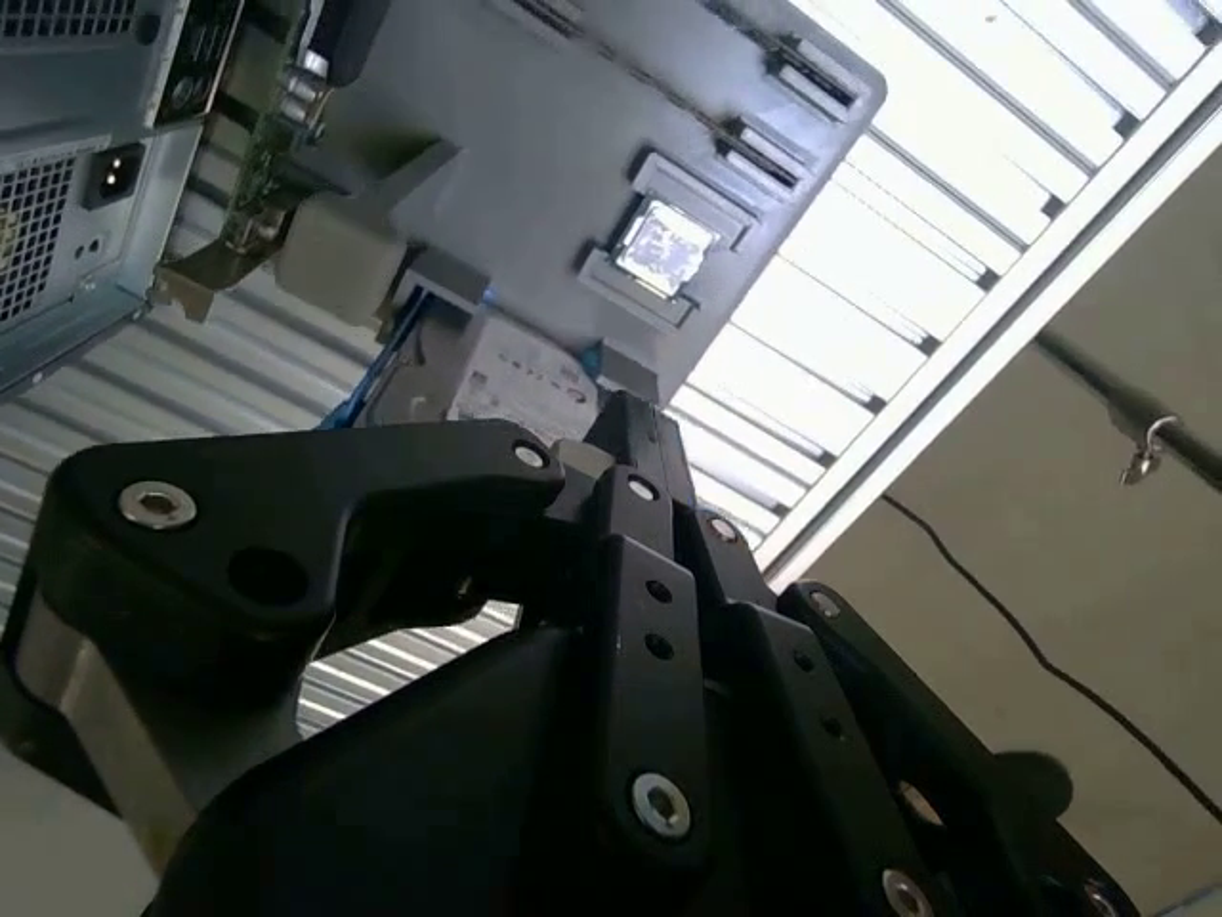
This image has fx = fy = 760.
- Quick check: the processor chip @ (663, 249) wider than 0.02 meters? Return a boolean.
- true
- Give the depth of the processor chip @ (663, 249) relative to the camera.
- 0.330 meters
